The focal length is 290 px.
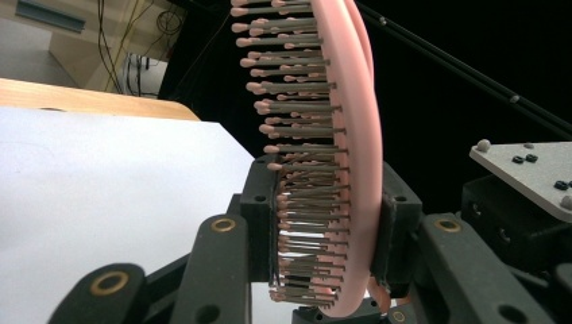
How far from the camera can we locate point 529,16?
81.5 cm

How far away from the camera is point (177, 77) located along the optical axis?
136.5 cm

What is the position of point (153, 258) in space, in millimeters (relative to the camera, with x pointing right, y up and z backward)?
(-114, -82, -249)

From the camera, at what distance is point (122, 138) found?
1.184ft

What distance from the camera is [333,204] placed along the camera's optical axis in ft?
0.286

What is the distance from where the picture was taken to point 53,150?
0.286 metres

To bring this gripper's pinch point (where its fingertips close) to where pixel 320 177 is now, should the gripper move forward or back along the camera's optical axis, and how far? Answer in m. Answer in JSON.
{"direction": "back", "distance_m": 0.023}

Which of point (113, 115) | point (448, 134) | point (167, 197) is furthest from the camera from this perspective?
point (448, 134)

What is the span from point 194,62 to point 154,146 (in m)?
1.073

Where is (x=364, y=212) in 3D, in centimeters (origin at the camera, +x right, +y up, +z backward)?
(2.1, -1.4, -8.0)

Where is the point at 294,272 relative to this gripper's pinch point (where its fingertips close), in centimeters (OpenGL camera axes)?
(-0.7, -2.8, 1.9)

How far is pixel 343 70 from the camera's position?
0.243ft

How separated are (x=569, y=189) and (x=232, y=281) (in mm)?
143

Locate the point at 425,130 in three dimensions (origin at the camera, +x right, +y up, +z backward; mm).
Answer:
(471, 108, -985)

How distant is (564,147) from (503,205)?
48 millimetres

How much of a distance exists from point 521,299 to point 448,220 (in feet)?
0.083

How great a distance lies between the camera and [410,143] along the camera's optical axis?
40.09 inches

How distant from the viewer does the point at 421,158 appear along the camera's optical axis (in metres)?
1.004

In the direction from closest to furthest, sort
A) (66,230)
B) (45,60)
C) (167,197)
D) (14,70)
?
(66,230) → (167,197) → (14,70) → (45,60)

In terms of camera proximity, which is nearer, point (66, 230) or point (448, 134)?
point (66, 230)

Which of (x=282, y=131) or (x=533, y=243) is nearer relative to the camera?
(x=282, y=131)

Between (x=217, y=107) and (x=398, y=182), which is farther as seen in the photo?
(x=217, y=107)

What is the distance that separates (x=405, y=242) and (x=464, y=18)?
3.537ft

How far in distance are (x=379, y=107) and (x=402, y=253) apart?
1.062 meters

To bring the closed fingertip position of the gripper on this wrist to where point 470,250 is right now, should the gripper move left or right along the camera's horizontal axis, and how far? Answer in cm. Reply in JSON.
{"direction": "right", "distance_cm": 3.0}

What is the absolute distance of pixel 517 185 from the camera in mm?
125

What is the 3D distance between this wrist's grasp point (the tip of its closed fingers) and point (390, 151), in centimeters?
102.0
